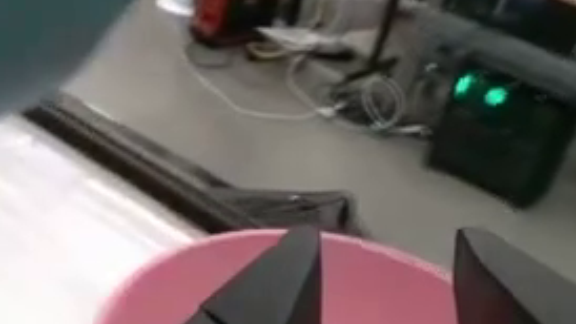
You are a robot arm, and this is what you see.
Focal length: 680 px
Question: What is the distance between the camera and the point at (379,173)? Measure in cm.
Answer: 248.7 cm

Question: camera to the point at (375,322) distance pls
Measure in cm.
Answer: 27.6 cm

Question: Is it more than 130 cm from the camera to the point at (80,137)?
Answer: Nope

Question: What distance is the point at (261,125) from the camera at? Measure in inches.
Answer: 101.9 in

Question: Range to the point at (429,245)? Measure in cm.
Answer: 215.7 cm

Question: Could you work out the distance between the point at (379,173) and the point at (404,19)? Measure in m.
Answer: 1.066 m

